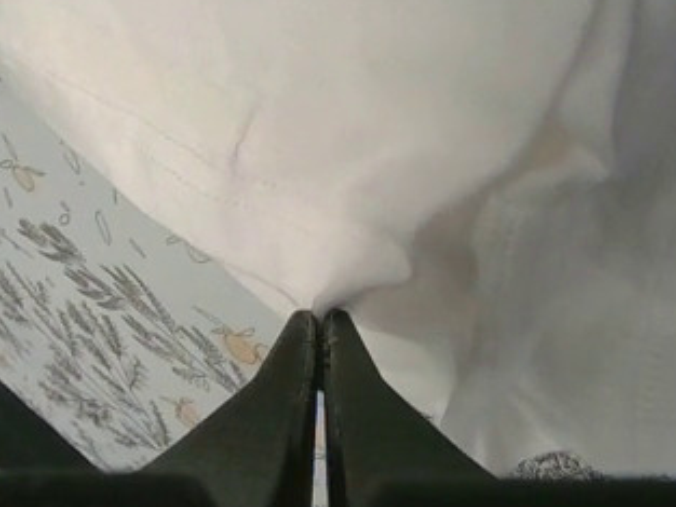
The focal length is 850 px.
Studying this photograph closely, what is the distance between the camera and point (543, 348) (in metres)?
0.163

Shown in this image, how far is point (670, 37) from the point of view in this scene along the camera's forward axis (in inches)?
4.68

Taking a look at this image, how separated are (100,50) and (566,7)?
93 mm

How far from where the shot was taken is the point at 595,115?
132 mm

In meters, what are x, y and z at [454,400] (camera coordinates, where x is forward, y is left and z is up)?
(0.173, -0.024, -0.030)

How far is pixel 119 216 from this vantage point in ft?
0.812

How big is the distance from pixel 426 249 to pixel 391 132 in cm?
2.2

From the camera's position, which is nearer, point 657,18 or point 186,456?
point 186,456

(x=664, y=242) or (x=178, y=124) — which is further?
(x=178, y=124)

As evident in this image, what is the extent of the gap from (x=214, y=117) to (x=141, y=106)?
0.017 metres

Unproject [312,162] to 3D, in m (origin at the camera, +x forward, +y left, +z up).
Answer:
(0.161, 0.005, 0.017)

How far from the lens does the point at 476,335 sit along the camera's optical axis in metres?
0.165

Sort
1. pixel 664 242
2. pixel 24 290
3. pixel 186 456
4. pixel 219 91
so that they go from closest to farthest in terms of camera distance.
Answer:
pixel 186 456 < pixel 664 242 < pixel 219 91 < pixel 24 290

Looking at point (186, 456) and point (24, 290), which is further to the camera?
point (24, 290)

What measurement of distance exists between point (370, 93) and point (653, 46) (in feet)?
0.163

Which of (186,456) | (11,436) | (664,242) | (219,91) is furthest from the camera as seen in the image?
(11,436)

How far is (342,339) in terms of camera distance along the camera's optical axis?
0.127 metres

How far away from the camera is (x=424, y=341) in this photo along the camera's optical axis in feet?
0.544

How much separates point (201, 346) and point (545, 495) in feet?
0.781

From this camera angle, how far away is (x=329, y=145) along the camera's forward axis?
158 millimetres

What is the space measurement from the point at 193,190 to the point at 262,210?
0.63 inches

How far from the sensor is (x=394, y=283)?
159 millimetres

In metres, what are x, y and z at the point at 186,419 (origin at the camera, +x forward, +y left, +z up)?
(0.304, 0.054, -0.059)
